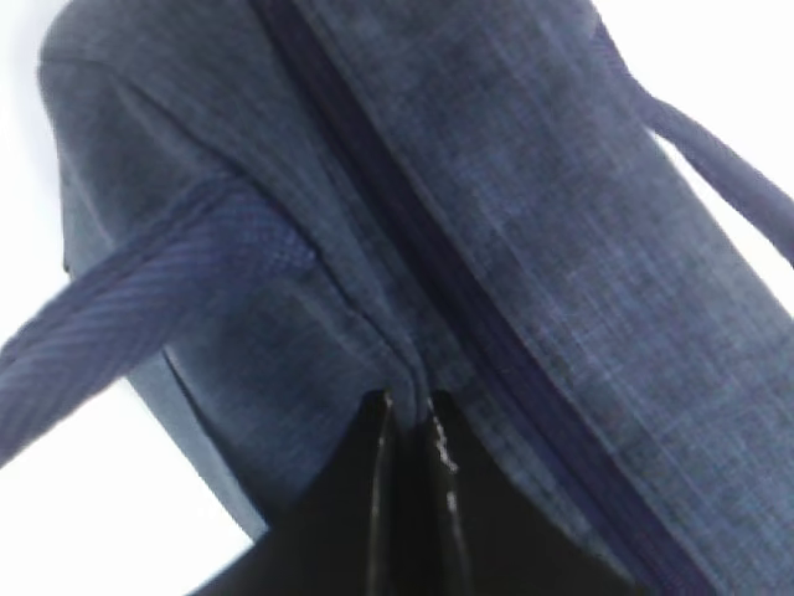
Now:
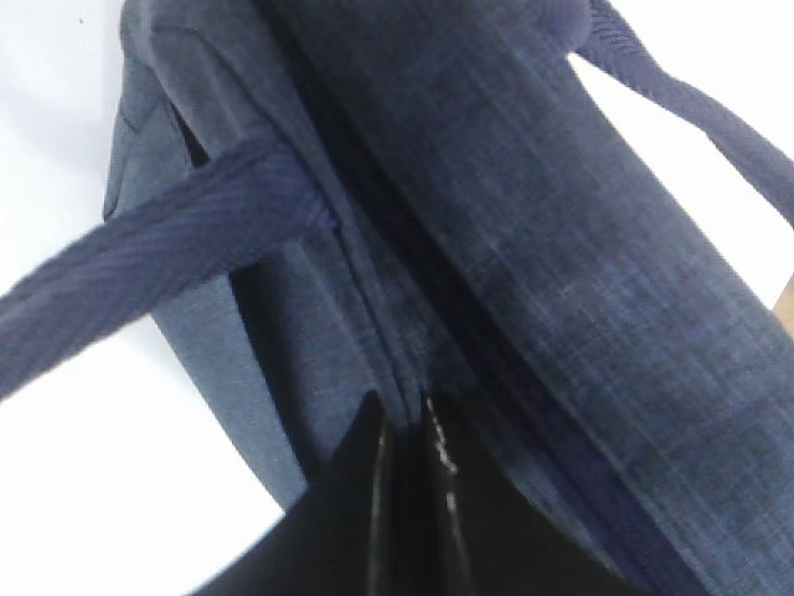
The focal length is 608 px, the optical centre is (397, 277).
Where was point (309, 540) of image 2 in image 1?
on the gripper
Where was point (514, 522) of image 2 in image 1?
on the gripper
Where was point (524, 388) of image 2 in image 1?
moved
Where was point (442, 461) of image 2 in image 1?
on the gripper
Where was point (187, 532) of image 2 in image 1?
out of view
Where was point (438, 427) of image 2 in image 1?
on the gripper
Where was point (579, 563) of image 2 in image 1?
on the gripper
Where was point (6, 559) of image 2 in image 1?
out of view
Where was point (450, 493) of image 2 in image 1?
on the gripper
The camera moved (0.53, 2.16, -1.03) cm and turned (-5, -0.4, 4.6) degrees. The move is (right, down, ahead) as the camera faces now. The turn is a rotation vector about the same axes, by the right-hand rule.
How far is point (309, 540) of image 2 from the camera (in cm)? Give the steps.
Same point in image 1: it moves with the camera, so can't triangulate
Depth ~ 7.1 cm
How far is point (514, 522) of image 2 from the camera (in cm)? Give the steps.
Same point in image 1: it moves with the camera, so can't triangulate
Depth ~ 7.5 cm
